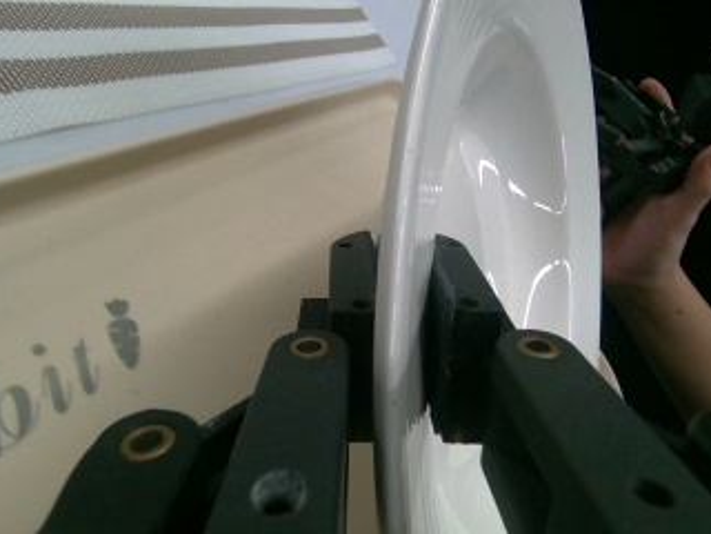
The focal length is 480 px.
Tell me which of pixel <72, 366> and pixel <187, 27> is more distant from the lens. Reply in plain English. Of the two, pixel <72, 366> and pixel <187, 27>, the farther is pixel <187, 27>.
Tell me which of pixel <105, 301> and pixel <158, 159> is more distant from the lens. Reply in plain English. Of the two, pixel <105, 301> and pixel <158, 159>, the farther is pixel <158, 159>.
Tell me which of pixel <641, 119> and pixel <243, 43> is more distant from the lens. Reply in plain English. Of the two, pixel <641, 119> and pixel <243, 43>, the farther is pixel <641, 119>.
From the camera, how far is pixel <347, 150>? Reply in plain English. Seen from the camera, pixel <347, 150> lies at a depth of 253 mm.
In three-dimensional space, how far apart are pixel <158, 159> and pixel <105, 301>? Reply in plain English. The direct distance between pixel <158, 159> and pixel <105, 301> works out to 54 mm.
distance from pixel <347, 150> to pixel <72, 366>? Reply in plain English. The distance from pixel <347, 150> to pixel <72, 366> is 171 mm.
